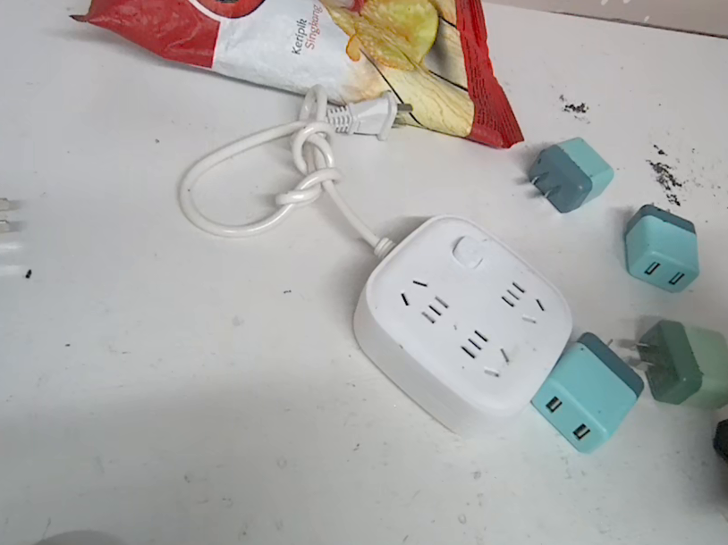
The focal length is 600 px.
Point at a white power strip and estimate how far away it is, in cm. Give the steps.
Position in the image: (461, 323)
Edges: (382, 260), (539, 387)
Size in pixels = √((539 − 382)² + (387 − 260)²) = 202 px
True size ≈ 9.7 cm
Distance from the camera = focal length × true size ÷ size in pixels = 600 × 9.7 ÷ 202 = 28.8 cm
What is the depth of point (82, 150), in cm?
33.0
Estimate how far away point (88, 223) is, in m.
0.304
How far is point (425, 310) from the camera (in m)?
0.297
